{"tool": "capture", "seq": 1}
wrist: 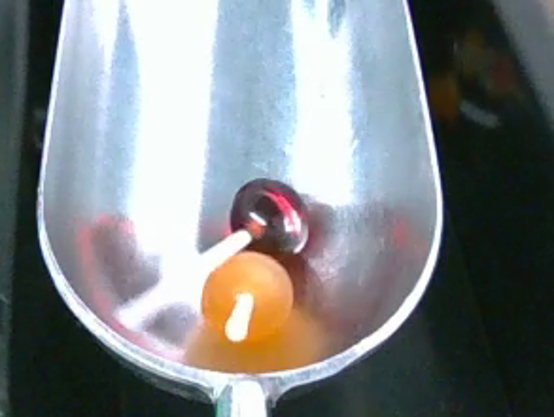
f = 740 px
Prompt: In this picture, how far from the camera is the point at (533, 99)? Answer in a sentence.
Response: Its depth is about 5.8 in.

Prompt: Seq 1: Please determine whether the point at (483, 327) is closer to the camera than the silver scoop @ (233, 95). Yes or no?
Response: no

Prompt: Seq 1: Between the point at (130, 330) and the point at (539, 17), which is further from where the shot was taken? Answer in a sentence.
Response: I think the point at (539, 17).

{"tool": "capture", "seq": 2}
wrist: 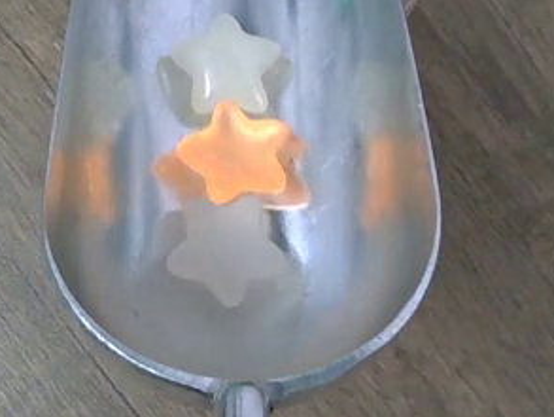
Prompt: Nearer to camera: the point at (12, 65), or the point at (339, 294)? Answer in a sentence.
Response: That's the point at (339, 294).

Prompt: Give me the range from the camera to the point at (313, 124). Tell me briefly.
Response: Around 4.8 in.

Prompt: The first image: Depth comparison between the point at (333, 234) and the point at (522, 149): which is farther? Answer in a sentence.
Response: The point at (522, 149) lies farther out.

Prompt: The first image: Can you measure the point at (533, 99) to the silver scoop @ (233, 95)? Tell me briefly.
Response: 2.4 in or so.

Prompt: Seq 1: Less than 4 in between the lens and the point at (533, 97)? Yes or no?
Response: no

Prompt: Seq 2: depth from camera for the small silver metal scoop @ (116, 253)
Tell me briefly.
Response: 4.1 in, roughly.

